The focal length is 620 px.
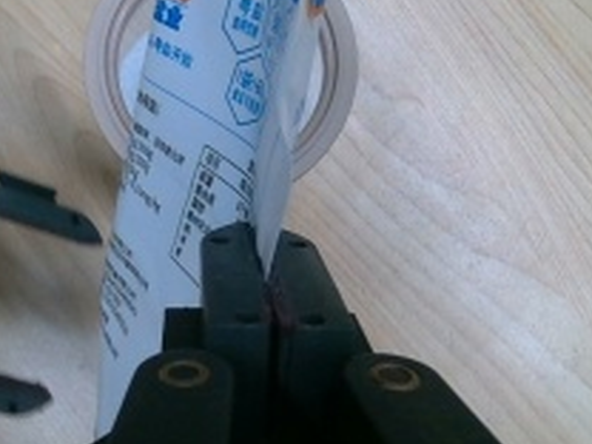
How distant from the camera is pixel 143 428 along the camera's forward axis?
6.1 centimetres

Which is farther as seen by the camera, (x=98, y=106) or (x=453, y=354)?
(x=453, y=354)

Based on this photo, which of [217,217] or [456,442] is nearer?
[456,442]

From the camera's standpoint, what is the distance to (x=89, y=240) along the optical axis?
19.1 cm

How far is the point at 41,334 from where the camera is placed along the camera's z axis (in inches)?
9.98

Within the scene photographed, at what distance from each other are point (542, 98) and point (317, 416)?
25.1cm

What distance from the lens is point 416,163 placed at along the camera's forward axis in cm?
28.5

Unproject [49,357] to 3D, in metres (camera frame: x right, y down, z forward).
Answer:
(-0.107, 0.059, 0.254)

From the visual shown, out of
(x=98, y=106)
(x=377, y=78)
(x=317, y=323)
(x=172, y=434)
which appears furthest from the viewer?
(x=377, y=78)

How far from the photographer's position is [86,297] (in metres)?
0.258

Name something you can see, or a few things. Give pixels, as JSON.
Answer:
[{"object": "pouch", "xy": [203, 129]}]

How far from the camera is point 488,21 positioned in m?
0.293

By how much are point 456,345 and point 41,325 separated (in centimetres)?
18.3

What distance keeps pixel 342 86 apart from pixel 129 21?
65mm

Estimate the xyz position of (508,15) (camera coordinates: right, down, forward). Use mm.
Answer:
(91, -90, 295)

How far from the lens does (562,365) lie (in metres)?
0.294

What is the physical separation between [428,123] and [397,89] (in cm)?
2.0

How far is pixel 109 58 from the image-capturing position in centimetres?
17.4
